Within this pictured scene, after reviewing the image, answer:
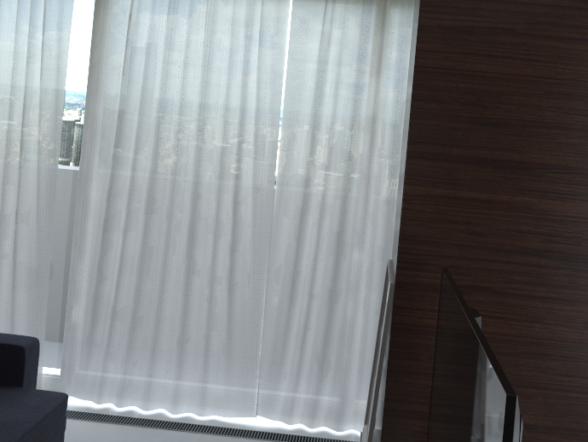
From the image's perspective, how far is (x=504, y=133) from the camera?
8.36 feet

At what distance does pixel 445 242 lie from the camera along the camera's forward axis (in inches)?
103

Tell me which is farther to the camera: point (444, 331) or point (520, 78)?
point (520, 78)

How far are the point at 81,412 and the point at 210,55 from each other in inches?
84.4

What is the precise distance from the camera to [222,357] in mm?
4506

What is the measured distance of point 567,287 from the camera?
2.59 metres

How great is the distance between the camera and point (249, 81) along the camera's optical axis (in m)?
4.28

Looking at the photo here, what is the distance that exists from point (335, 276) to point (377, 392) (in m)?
1.67

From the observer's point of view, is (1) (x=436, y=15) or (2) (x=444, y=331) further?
(1) (x=436, y=15)

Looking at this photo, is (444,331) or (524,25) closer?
(444,331)

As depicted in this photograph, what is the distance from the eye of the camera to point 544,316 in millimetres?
2608

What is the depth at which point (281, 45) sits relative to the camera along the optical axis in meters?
4.26

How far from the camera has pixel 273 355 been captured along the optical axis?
4.48 m

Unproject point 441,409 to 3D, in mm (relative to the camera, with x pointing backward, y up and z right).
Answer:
(-2255, -543, 432)

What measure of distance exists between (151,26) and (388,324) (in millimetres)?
2505

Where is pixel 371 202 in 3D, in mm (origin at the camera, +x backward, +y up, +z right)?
(-4312, 105, 442)

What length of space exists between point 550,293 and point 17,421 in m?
2.40

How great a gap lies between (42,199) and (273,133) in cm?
143

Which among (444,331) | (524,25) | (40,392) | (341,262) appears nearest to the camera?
(444,331)

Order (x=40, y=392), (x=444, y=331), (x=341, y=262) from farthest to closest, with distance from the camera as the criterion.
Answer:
(x=341, y=262) > (x=40, y=392) > (x=444, y=331)

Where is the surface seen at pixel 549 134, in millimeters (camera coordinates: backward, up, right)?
(-2533, 294, 879)

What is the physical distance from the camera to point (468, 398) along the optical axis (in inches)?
69.3

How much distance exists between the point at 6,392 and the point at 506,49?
113 inches
